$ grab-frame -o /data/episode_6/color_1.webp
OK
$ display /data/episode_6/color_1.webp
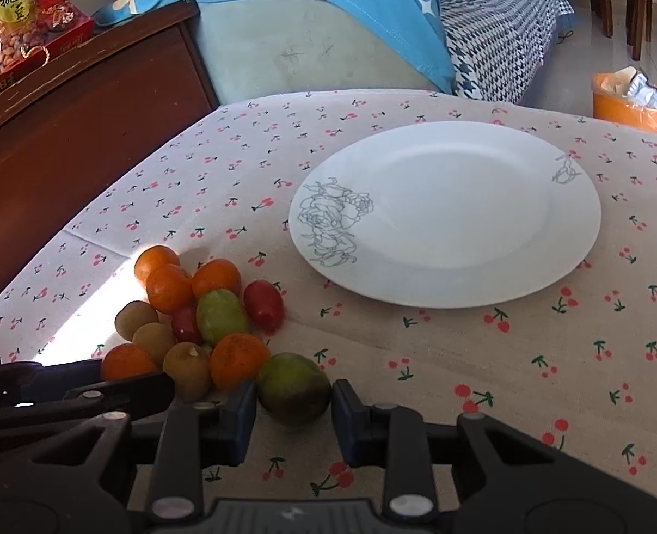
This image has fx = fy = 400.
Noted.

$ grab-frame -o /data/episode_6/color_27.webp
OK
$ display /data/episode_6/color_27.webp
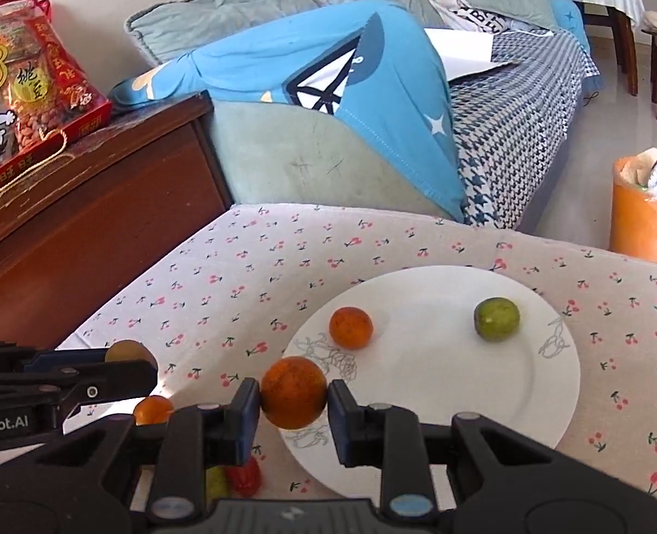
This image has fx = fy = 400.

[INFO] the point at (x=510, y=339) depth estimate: 25.9 centimeters
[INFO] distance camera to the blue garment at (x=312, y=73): 37.4 centimeters
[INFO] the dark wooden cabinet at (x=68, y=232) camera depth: 38.9 centimeters
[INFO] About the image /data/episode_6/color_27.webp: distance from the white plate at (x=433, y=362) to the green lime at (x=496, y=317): 5.3 centimeters
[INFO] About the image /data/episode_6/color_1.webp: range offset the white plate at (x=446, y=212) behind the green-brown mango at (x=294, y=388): 10.2 centimeters
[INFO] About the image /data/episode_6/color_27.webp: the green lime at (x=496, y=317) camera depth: 25.2 centimeters
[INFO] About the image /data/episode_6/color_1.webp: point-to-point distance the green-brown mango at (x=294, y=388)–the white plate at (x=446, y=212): 15.7 centimeters
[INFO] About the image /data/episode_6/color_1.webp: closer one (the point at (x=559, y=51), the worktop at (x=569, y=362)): the worktop at (x=569, y=362)
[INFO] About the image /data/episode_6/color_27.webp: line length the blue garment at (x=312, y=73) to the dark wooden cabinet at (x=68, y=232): 31.7 centimeters
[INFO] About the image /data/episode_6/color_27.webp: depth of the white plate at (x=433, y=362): 26.5 centimeters
